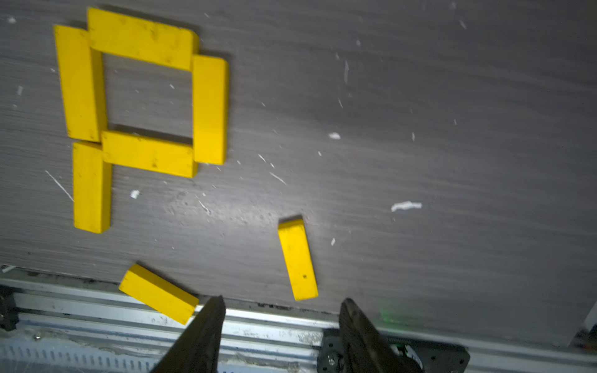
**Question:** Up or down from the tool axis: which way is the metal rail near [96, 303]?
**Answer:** down

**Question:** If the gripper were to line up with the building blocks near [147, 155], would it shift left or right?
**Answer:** left

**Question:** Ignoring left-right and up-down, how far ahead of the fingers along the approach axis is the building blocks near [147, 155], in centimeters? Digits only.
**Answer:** 14

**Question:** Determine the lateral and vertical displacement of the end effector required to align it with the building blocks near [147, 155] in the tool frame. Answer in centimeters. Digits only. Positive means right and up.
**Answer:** [-15, 2]

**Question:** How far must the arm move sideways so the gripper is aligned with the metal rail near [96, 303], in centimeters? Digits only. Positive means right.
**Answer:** -26

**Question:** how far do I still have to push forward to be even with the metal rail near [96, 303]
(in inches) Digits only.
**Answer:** 5

